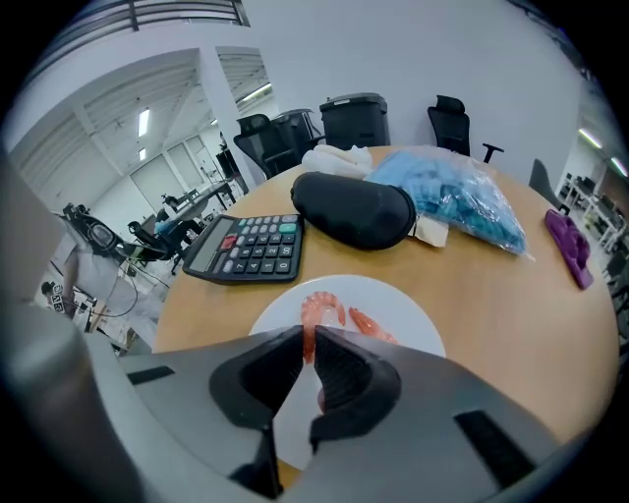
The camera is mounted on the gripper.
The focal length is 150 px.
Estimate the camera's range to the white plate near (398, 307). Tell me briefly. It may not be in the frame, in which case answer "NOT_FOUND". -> The white plate near (398, 307) sits 4.1 inches from the camera.
